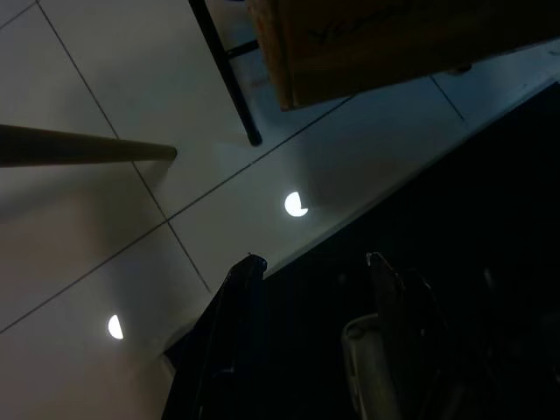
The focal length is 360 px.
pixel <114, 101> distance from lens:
29.9 inches
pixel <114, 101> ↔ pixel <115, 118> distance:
1.4 inches
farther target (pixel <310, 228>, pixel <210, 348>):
Pixel <310, 228>
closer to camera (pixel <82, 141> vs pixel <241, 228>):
Pixel <82, 141>
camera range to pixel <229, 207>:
28.9 inches
